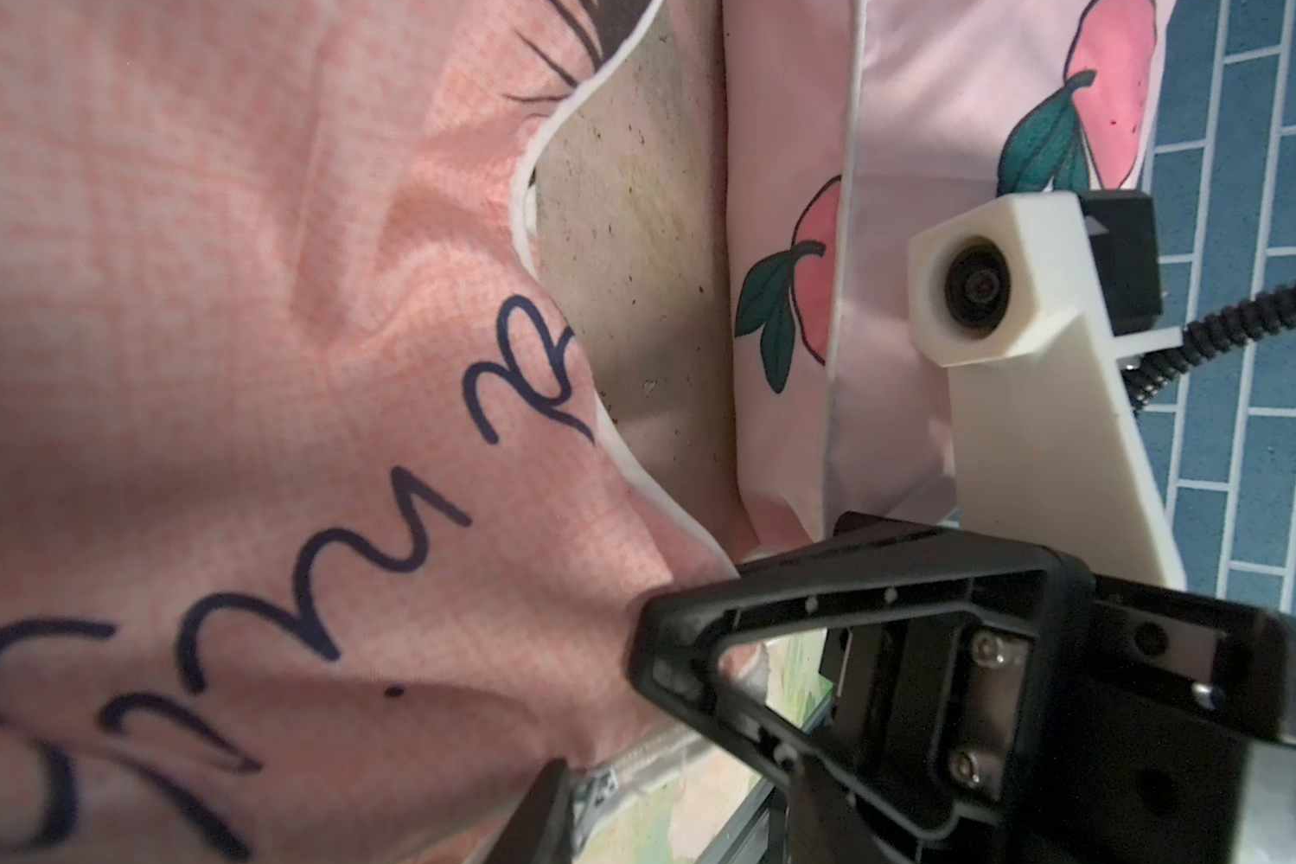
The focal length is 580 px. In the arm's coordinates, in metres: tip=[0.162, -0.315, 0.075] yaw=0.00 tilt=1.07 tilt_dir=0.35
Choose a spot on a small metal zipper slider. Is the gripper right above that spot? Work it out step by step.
Small metal zipper slider: pixel (594, 791)
Going straight down, the gripper lands at: (654, 722)
Gap right in the picture ≈ -0.006 m
Gap up in the picture ≈ -0.012 m
Picture right, in the arm's axes = (cos(yaw), sin(yaw)) = (cos(0.00), sin(0.00)) = (1.000, 0.000)
Picture up, in the arm's axes = (-sin(yaw), cos(yaw)) = (0.000, 1.000)
Move = gap right · picture right + gap up · picture up = -0.006 · (1.000, 0.000) + (-0.012) · (0.000, 1.000) = (-0.006, -0.012) m
Goal = tip + move = (0.162, -0.315) + (-0.006, -0.012) = (0.156, -0.327) m
Length of the move = √((-0.006)² + (-0.012)²) = 0.013 m
Lined up (within 0.02 m)? 0.013 < 0.02, so yes
